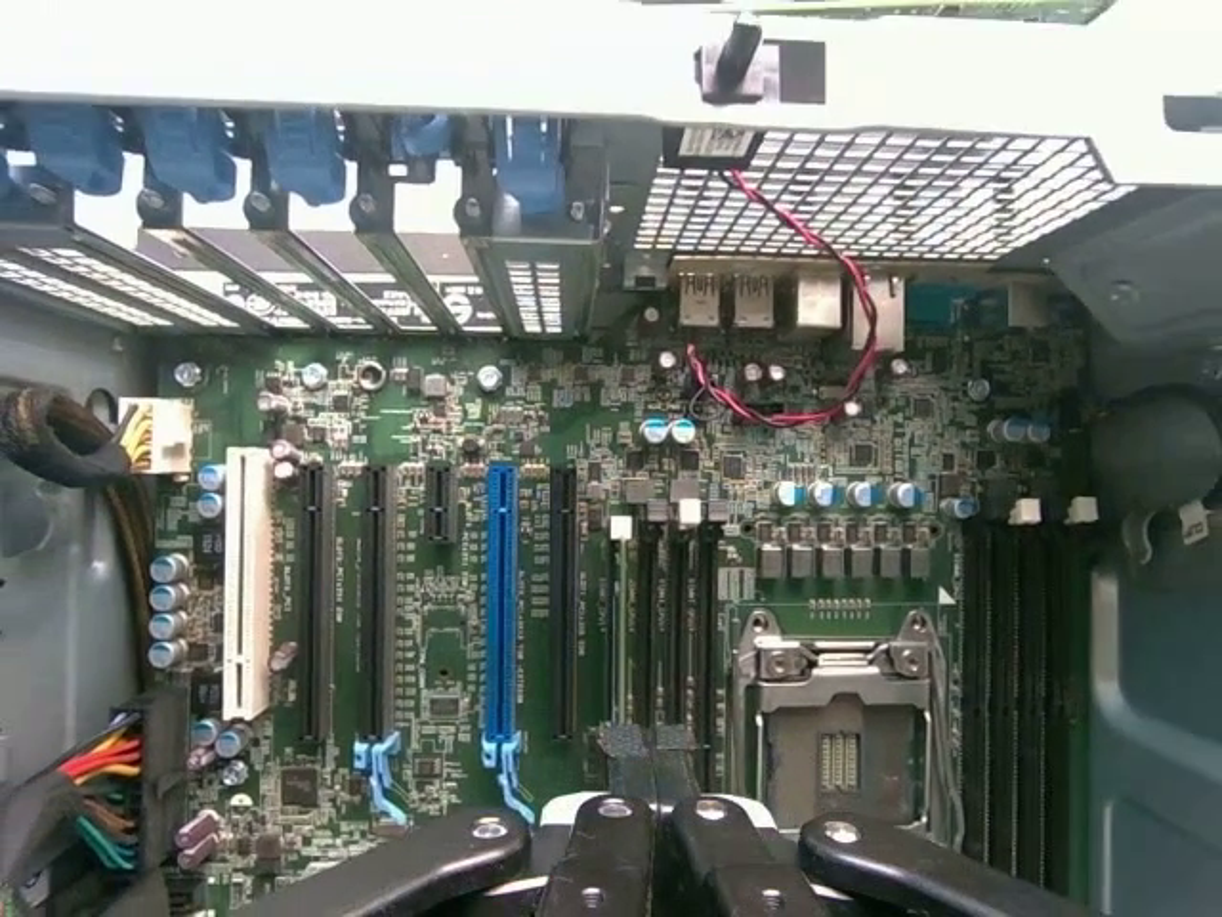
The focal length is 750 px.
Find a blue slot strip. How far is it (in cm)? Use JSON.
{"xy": [188, 157], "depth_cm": 13.4}
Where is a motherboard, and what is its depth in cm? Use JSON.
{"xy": [455, 562], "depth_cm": 25.7}
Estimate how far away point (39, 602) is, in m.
0.209
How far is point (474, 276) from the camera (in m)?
0.185
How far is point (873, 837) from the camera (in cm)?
9.8
